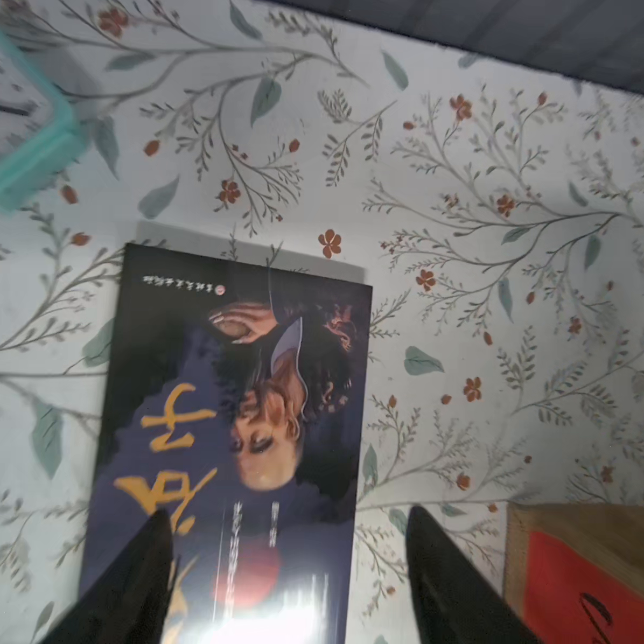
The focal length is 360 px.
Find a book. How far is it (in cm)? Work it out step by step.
Position in the image: (230, 440)
Edge pixels: (98, 438), (358, 468)
Span in the image = √((358 - 98)² + (468 - 438)²) = 262 px
Physical span ≈ 14.7 cm
Distance from the camera = focal length · physical span / span in the image = 360 · 14.7 / 262 = 20.2 cm
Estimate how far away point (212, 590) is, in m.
0.20
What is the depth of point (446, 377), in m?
0.26
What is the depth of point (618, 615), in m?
0.20
